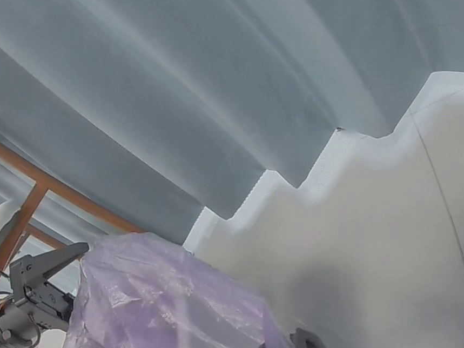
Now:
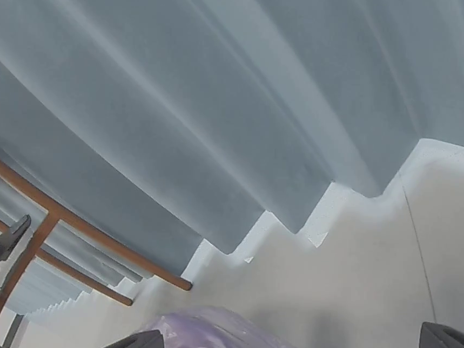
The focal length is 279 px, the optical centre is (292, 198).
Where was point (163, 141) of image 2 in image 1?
[150, 96]
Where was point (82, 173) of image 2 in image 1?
[70, 141]
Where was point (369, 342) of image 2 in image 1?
[387, 301]
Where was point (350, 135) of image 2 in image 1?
[351, 60]
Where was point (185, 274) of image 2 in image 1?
[186, 246]
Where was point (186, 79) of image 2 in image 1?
[164, 15]
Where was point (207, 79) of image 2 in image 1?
[188, 15]
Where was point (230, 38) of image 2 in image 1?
out of view
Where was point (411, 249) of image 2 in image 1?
[431, 192]
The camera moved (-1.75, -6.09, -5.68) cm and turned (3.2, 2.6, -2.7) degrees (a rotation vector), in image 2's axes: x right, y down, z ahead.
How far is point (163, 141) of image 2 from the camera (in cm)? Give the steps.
Same point in image 1: (150, 96)
Lens distortion: too large to triangulate
Estimated depth ≈ 51.4 cm
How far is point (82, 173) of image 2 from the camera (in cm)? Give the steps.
Same point in image 1: (70, 141)
Lens distortion: too large to triangulate
Estimated depth ≈ 53.9 cm
